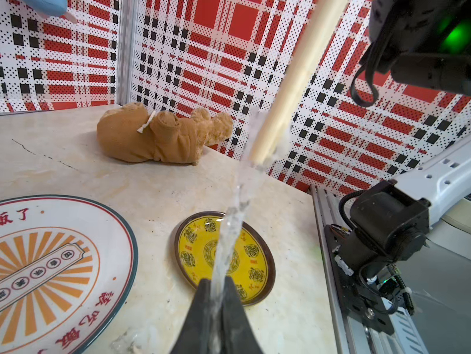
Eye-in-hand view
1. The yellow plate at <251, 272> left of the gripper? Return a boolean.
False
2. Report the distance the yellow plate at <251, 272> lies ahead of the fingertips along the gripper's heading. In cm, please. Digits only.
13.5
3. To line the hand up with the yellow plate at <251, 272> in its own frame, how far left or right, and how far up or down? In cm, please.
right 5.4 / down 15.9
